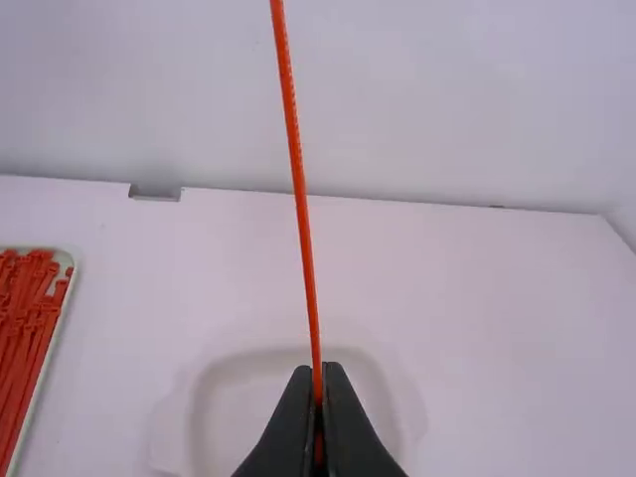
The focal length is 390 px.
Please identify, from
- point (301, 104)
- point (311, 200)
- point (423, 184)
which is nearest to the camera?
point (301, 104)

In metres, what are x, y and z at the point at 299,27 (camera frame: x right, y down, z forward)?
(-0.022, -0.242, 0.435)

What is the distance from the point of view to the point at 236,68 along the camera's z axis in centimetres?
45.7

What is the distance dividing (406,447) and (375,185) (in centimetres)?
39.3

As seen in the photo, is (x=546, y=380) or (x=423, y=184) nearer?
(x=546, y=380)

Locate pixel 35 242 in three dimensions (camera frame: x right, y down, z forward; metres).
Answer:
(-0.319, 0.000, 0.434)

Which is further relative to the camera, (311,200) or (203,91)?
(311,200)

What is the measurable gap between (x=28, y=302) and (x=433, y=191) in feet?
1.856

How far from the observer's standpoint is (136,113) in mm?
479

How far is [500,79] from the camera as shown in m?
0.518

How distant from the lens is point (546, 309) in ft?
1.759

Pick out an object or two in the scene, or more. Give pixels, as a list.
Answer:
- clear shallow dish (189, 397)

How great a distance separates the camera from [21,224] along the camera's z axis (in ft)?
1.464

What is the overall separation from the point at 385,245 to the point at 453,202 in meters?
0.202

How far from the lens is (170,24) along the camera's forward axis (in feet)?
1.358

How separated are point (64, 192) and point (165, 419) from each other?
1.130 ft

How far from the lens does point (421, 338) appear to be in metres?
0.460

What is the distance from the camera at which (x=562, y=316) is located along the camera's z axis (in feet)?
1.753
